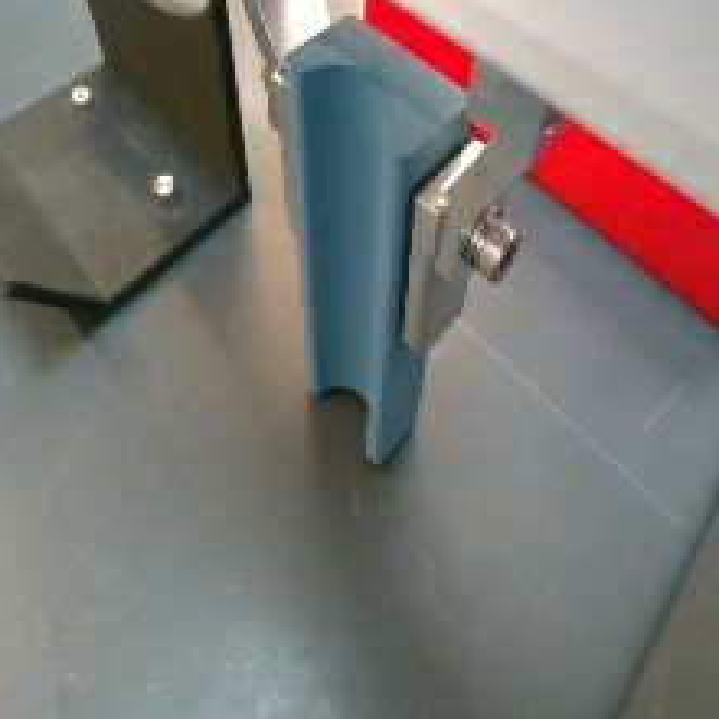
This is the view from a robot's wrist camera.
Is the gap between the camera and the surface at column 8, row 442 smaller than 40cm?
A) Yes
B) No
A
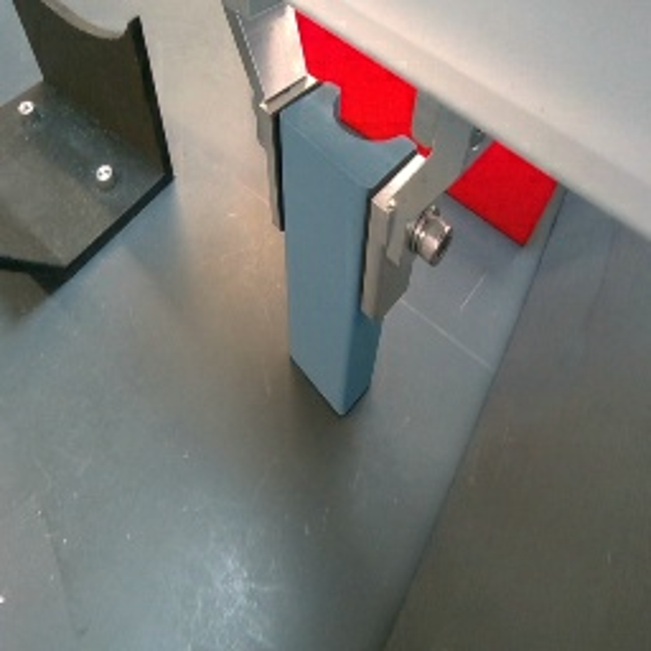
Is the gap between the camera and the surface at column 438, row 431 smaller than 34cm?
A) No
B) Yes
B
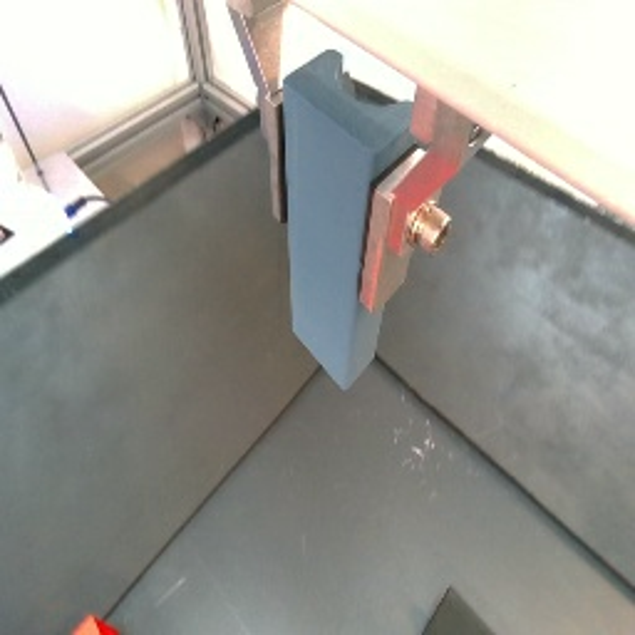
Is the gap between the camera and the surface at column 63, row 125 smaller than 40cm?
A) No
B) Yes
A
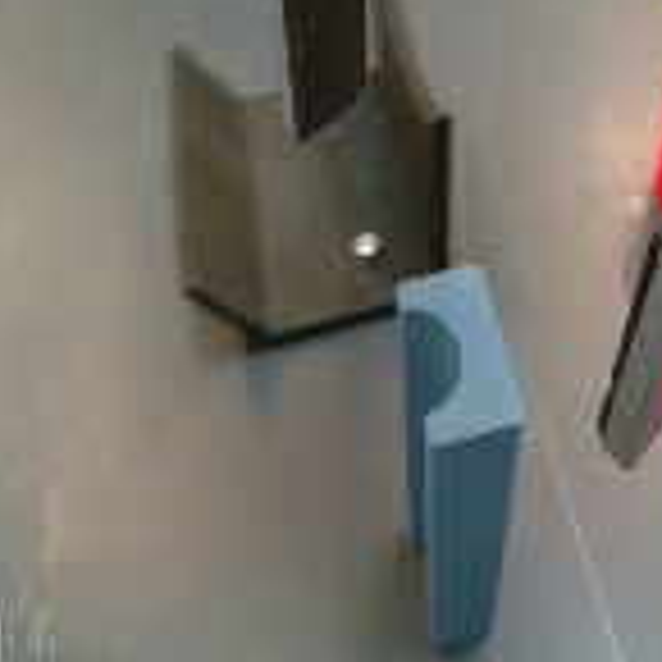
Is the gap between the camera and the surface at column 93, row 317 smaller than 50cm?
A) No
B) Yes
B
